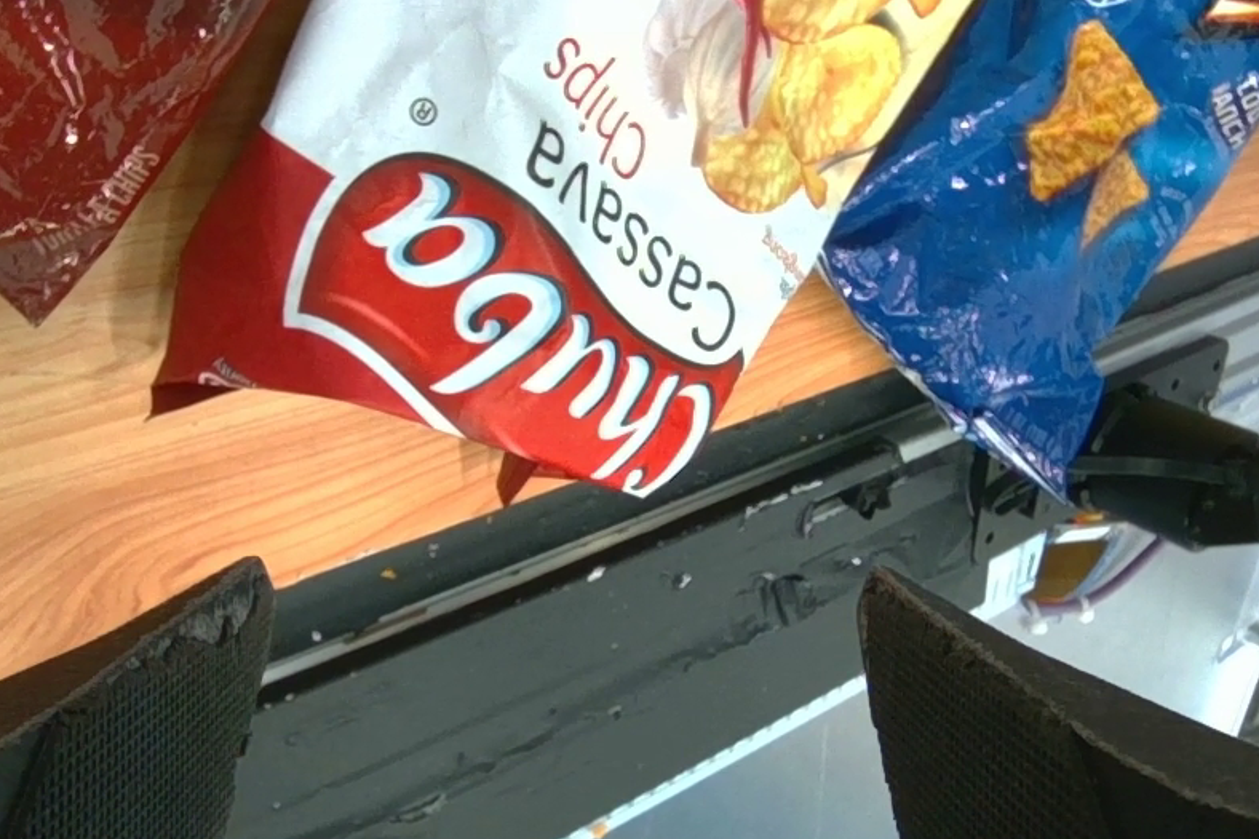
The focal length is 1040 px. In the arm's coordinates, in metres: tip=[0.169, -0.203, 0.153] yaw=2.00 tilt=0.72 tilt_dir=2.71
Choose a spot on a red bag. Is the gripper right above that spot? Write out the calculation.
Red bag: at (2, 43)
Going straight down, the gripper lands at: (328, 389)
Gap right in the image ≈ -0.047 m
Gap up in the image ≈ 0.069 m
Image right, in the arm's axes = (cos(yaw), sin(yaw)) = (cos(2.00), sin(2.00)) = (-0.416, 0.909)
Image up, in the arm's axes = (-sin(yaw), cos(yaw)) = (-0.909, -0.416)
Move = gap right × image right + gap up × image up = -0.047 × (-0.416, 0.909) + 0.069 × (-0.909, -0.416) = (-0.043, -0.071) m
New position = tip + move = (0.169, -0.203) + (-0.043, -0.071) = (0.126, -0.274) m
Length of the move = √((-0.043)² + (-0.071)²) = 0.083 m
Lined up (within 0.02 m)? 0.083 ≥ 0.02, so no
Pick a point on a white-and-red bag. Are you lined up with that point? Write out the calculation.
White-and-red bag: at (612, 55)
Going straight down, the gripper lands at: (328, 389)
Gap right in the image ≈ 0.071 m
Gap up in the image ≈ 0.064 m
Image right, in the arm's axes = (cos(yaw), sin(yaw)) = (cos(2.00), sin(2.00)) = (-0.416, 0.909)
Image up, in the arm's axes = (-sin(yaw), cos(yaw)) = (-0.909, -0.416)
Move = gap right × image right + gap up × image up = 0.071 × (-0.416, 0.909) + 0.064 × (-0.909, -0.416) = (-0.088, 0.038) m
New position = tip + move = (0.169, -0.203) + (-0.088, 0.038) = (0.081, -0.165) m
Length of the move = √((-0.088)² + 0.038²) = 0.096 m
Lined up (within 0.02 m)? 0.096 ≥ 0.02, so no
